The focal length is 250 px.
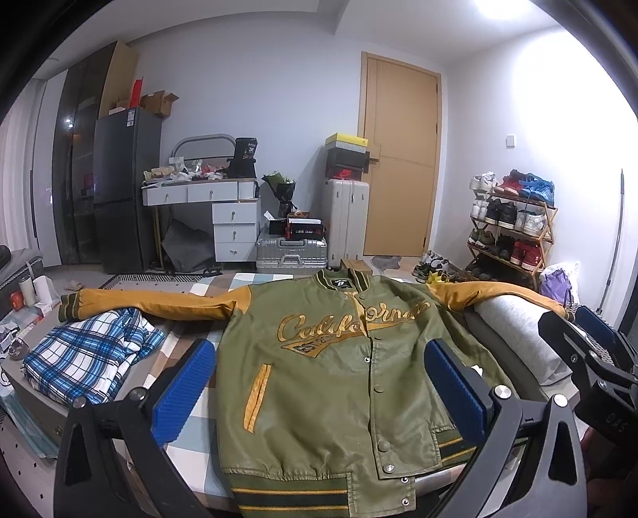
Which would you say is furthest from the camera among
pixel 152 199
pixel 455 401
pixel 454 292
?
pixel 152 199

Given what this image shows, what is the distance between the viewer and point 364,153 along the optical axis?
5.557 feet

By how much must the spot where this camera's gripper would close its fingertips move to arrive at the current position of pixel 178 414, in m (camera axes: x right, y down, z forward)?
(-0.053, 0.019, -0.060)

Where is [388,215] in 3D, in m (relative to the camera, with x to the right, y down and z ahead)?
(0.657, -0.539, 2.272)

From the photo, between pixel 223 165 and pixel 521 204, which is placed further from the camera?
pixel 223 165

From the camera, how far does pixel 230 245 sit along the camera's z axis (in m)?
1.72

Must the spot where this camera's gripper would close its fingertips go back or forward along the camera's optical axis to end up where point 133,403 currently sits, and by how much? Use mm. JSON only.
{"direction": "back", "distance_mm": 73}

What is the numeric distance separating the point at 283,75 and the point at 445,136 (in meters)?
1.68

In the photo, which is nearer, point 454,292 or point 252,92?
point 454,292

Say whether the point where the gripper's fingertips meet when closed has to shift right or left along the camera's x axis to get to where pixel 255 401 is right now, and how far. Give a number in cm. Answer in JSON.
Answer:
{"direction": "left", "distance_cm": 8.5}

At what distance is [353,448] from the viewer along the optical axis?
249 millimetres

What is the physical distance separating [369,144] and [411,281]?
4.160 feet

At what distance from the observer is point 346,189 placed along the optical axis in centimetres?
165.2

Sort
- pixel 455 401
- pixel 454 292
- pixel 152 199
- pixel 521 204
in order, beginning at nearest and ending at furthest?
1. pixel 455 401
2. pixel 454 292
3. pixel 521 204
4. pixel 152 199

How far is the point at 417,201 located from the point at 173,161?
2219 millimetres

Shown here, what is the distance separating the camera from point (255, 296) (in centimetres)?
58.0

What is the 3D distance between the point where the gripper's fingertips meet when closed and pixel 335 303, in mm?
445

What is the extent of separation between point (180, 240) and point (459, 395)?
207.1cm

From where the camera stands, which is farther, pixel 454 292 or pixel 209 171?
pixel 209 171

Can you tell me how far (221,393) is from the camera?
28.2 centimetres

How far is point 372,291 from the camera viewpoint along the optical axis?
2.117 ft

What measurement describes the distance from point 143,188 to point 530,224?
2.57 metres

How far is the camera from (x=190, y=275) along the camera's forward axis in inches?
66.86

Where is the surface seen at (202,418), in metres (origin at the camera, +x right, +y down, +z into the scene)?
(-0.161, 0.202, 0.268)

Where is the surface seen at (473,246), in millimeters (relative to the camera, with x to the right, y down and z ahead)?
(1091, -184, 1507)

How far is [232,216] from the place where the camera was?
1.65 metres

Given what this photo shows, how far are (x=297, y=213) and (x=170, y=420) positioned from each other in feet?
6.47
